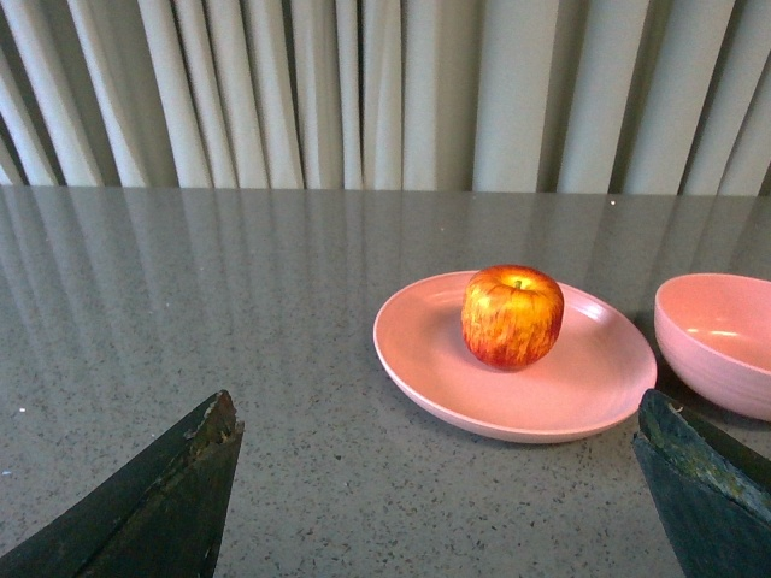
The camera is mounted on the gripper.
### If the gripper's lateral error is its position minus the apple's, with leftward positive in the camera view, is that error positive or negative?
positive

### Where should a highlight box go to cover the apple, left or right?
right

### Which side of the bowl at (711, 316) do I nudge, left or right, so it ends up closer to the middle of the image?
right

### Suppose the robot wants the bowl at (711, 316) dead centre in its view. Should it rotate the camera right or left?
right

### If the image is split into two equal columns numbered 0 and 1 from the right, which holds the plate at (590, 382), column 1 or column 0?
column 0

